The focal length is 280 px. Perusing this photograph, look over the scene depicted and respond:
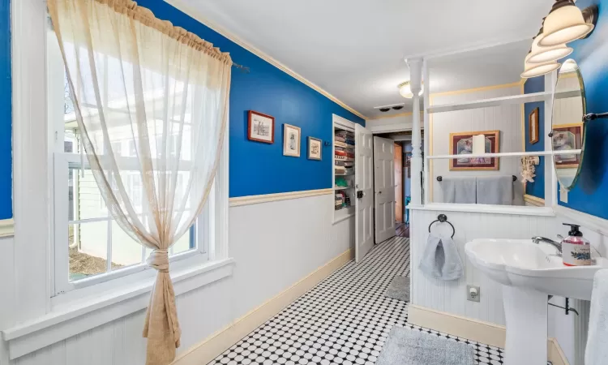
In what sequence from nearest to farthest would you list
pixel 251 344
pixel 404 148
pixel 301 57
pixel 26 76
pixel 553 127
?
pixel 26 76 < pixel 553 127 < pixel 251 344 < pixel 301 57 < pixel 404 148

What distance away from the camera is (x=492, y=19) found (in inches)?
69.9

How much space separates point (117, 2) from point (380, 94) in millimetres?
2765

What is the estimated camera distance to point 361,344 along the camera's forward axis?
1984 millimetres

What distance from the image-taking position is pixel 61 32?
43.7 inches

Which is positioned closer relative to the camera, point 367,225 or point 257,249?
point 257,249

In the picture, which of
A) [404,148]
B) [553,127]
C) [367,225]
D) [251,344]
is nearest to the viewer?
[553,127]

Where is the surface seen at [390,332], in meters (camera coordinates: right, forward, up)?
(0.66, 2.12, -1.15)

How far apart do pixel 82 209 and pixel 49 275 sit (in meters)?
0.31

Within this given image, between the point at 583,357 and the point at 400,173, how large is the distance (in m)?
6.07

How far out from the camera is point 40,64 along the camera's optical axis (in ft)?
3.59

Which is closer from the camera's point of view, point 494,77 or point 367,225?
point 494,77

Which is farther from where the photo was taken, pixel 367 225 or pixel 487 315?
pixel 367 225

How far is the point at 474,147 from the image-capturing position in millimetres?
2652

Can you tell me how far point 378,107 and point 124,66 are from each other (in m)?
3.21

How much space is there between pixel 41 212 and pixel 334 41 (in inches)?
78.4

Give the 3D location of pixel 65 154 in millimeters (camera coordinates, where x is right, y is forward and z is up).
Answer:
(-1045, 1212, 122)

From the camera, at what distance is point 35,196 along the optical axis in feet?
3.56

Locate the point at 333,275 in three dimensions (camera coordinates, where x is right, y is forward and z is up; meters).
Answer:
(0.36, 3.37, -1.13)

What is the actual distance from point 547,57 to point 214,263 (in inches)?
87.8

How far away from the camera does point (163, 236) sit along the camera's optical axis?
1.43 m

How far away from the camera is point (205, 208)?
73.9 inches

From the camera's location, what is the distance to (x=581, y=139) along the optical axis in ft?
4.38
